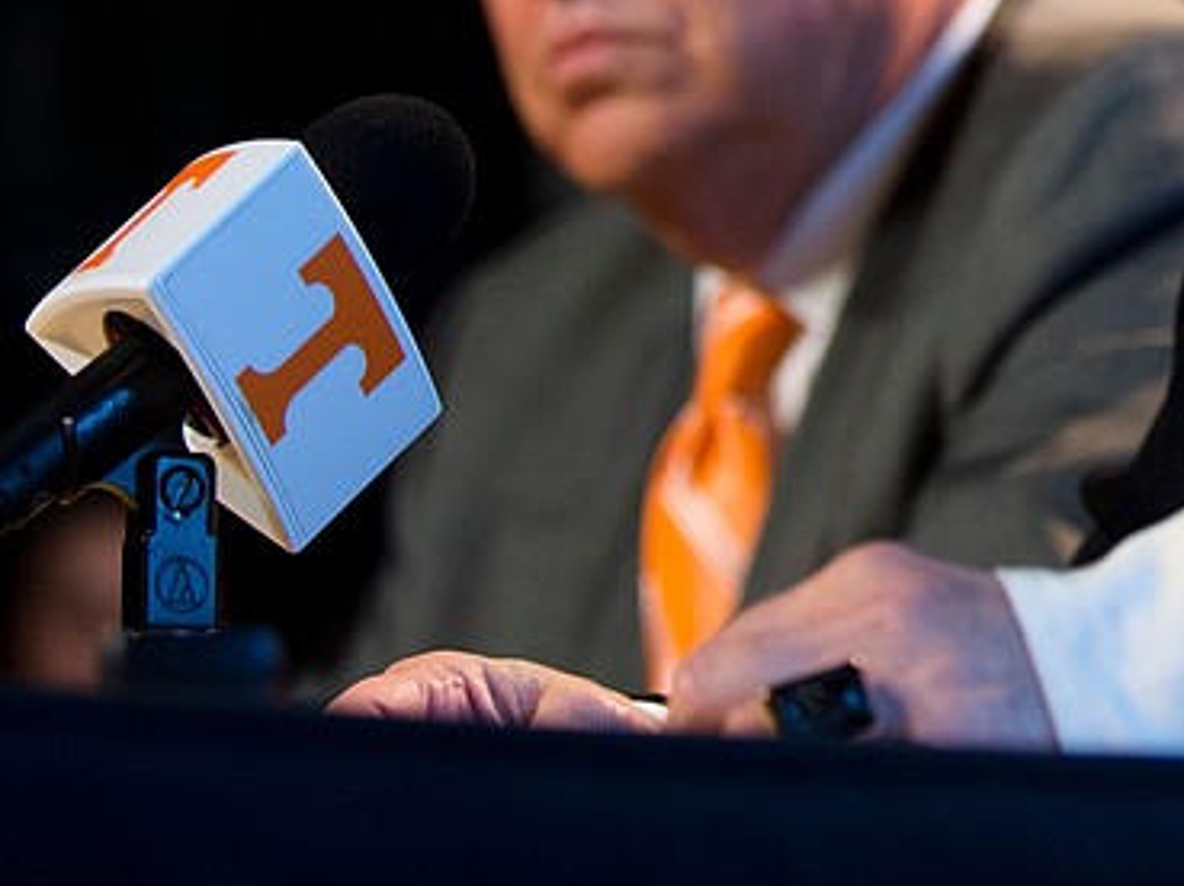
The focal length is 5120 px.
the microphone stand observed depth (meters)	1.61
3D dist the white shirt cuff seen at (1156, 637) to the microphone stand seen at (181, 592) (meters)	0.33
